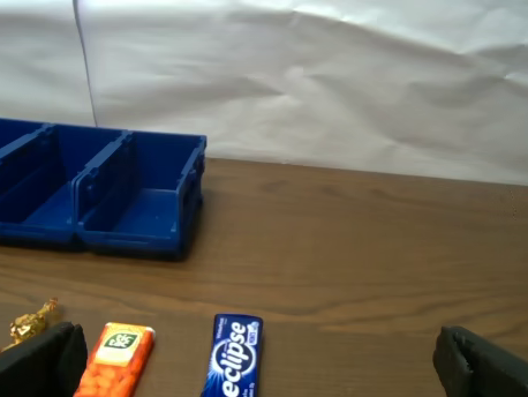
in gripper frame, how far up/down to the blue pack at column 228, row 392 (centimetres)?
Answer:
For the arm to point straight at the blue pack at column 228, row 392, its up/down shift in gripper coordinates is 14.4 centimetres down.
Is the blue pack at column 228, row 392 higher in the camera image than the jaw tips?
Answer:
No.
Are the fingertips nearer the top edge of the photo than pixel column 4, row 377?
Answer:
Yes.
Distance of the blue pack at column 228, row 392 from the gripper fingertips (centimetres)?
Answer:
About 16.9 centimetres from the blue pack at column 228, row 392.
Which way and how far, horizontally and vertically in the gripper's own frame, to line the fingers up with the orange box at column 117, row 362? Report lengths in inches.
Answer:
Move 4.1 inches to the left and 5.5 inches down.
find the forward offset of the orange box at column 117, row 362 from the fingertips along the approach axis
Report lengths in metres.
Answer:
I'd say 0.103 metres.
